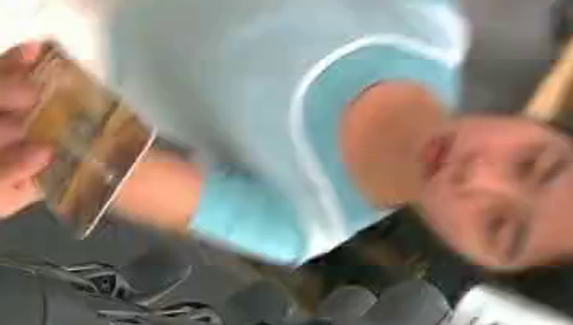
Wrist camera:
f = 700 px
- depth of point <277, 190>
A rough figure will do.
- Roughly 81 centimeters from the viewpoint.
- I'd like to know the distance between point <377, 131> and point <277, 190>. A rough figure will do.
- They're about 14 centimeters apart.
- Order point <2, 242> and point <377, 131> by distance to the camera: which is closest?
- It looks like point <377, 131> is nearer.
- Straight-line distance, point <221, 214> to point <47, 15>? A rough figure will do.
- They're about 36 centimeters apart.
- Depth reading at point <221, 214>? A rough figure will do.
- 76 centimeters from the camera.
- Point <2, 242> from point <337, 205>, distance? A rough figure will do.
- About 135 centimeters.
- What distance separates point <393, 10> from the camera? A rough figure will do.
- About 81 centimeters from the camera.
